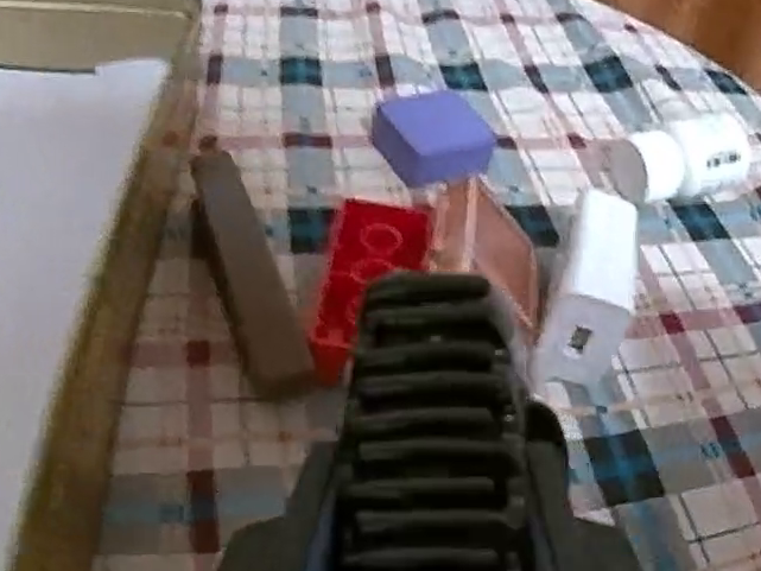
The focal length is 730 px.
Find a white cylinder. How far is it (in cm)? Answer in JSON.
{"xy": [698, 159], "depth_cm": 28.5}
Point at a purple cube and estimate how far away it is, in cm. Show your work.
Pixel: (433, 138)
Edge pixels: (373, 146), (494, 132)
Size in the image = √((494 - 373)² + (146 - 132)²) = 122 px
Physical size ≈ 4.9 cm
Depth = focal length · physical size / size in the image = 730 · 4.9 / 122 = 29.3 cm
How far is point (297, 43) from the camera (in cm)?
34.1
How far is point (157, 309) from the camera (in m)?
0.22
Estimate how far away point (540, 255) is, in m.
0.27
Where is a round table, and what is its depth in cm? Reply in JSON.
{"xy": [749, 480], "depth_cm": 21.0}
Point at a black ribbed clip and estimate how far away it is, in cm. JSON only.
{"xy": [433, 493], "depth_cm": 9.5}
